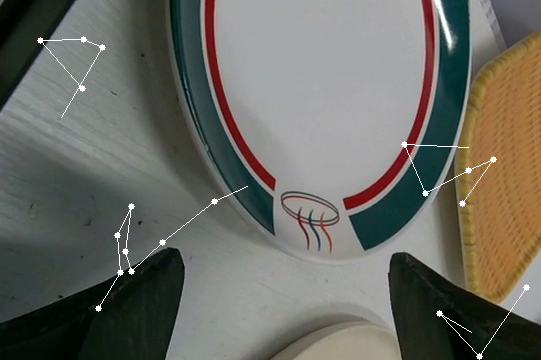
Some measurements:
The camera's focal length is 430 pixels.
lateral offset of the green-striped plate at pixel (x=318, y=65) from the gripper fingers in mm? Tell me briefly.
Close to 14 millimetres to the right.
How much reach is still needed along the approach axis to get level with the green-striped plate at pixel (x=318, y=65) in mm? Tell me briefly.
About 106 millimetres.
